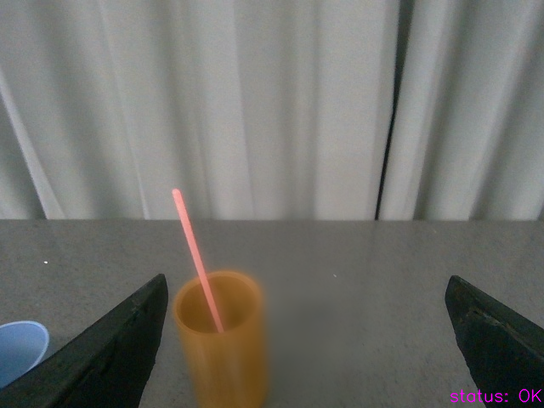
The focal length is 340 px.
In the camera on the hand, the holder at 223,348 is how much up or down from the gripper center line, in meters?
0.155 down
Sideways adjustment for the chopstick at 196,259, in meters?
0.077 to the left
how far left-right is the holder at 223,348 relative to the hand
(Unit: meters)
0.047 to the left
